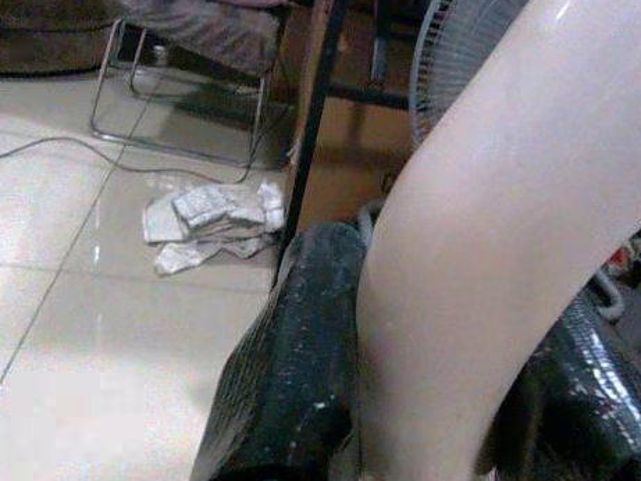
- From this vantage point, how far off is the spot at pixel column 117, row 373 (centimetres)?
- Around 95.0 cm.
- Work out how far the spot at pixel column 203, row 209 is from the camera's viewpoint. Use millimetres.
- I'd say 1208 mm.
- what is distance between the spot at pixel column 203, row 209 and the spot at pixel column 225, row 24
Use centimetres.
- Straight line: 48.9 cm.
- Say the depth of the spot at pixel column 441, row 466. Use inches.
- It's 2.7 in away.
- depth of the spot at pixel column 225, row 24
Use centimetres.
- 137.0 cm from the camera.
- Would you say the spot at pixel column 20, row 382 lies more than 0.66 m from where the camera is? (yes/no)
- yes
